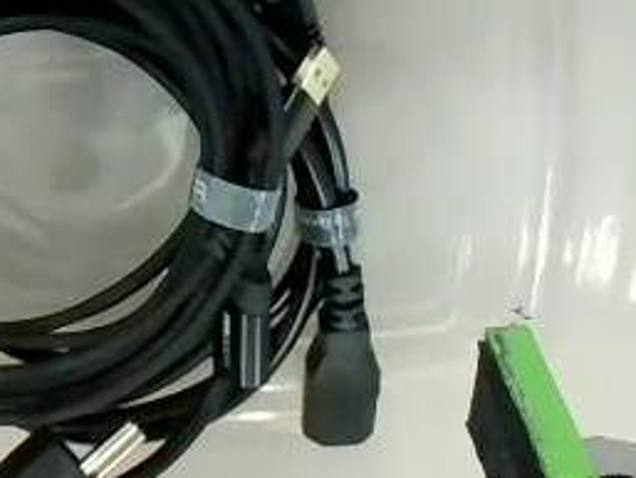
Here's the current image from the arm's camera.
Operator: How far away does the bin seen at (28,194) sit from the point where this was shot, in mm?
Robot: 261 mm
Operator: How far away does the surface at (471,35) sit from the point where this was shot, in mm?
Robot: 259 mm
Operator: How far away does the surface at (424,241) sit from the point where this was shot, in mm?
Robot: 282 mm
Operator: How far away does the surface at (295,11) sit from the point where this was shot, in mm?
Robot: 223 mm
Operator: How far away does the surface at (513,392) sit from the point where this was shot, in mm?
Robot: 125 mm
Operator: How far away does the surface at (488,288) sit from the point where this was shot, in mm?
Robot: 288 mm
